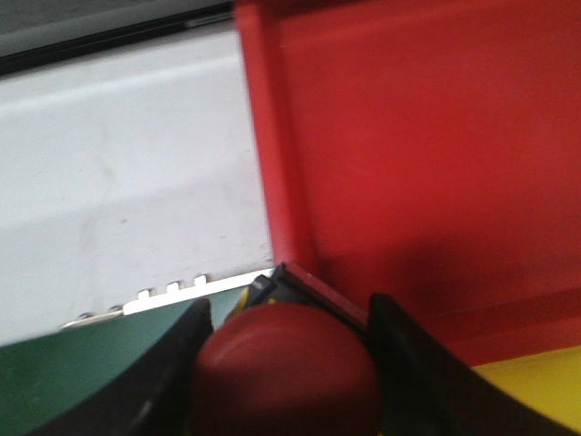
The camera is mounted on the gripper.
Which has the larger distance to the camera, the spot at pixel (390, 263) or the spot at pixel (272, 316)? the spot at pixel (390, 263)
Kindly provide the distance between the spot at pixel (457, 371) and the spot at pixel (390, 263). 19.7 centimetres
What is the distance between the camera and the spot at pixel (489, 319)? 25.0 centimetres
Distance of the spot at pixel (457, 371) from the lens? 8.0 centimetres
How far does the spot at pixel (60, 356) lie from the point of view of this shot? 21.5 centimetres
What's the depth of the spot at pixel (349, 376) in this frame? 7.8 centimetres
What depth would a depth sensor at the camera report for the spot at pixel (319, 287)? 12.3 centimetres
